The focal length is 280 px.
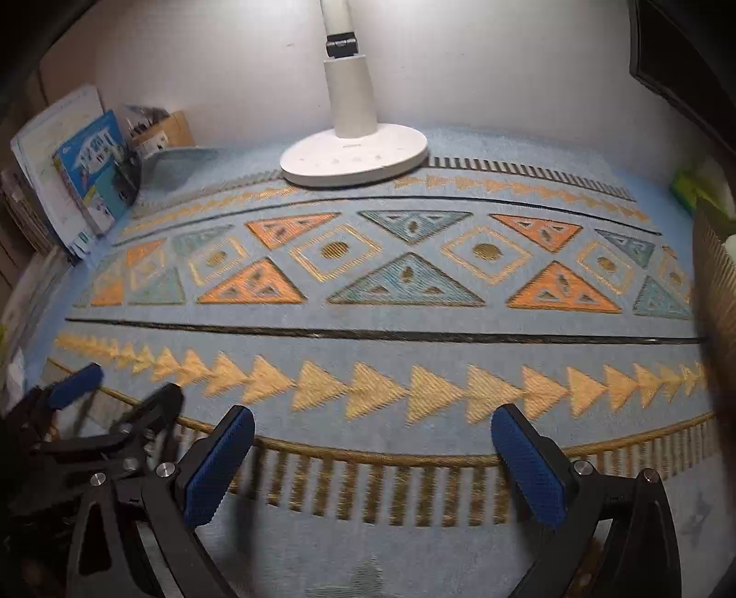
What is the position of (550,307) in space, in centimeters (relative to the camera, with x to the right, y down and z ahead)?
(9.9, -1.1, 13.4)

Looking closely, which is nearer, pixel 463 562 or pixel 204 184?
pixel 463 562

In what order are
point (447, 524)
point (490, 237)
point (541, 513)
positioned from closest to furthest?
point (541, 513) → point (447, 524) → point (490, 237)

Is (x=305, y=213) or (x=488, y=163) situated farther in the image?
(x=488, y=163)

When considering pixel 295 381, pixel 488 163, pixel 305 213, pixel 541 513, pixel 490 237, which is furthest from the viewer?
pixel 488 163

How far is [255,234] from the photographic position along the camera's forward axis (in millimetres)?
200

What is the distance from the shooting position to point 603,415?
9.7cm

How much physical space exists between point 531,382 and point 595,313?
6.8 centimetres

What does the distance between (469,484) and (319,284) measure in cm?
12.8

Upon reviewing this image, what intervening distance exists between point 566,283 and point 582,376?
61 mm

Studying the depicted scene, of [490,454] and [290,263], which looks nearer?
[490,454]

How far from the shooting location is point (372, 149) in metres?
0.232

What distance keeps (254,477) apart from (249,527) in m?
0.024

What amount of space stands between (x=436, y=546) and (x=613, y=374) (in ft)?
0.391

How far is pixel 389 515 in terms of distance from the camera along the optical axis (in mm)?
91

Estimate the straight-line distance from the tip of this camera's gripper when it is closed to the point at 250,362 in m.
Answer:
0.066

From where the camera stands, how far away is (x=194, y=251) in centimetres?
20.4

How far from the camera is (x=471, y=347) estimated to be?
0.127 metres

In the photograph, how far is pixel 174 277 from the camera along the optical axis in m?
0.189

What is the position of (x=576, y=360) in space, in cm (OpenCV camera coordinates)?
(10.3, 1.7, 11.4)

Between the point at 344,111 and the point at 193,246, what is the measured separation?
7.98 inches

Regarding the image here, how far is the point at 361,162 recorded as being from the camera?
21.5cm

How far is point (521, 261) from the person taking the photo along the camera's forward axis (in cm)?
15.5

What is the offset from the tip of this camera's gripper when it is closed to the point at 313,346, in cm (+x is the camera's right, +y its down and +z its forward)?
(-2.9, -2.7, 0.9)

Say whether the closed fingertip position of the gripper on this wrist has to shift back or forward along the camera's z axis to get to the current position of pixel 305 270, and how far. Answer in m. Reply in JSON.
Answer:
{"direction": "forward", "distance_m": 0.040}

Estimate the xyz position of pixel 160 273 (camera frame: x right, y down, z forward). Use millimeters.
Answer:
(-185, -46, 196)

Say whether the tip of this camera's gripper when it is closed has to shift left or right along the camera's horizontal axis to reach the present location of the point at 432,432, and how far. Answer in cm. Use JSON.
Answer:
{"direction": "right", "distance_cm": 2.4}
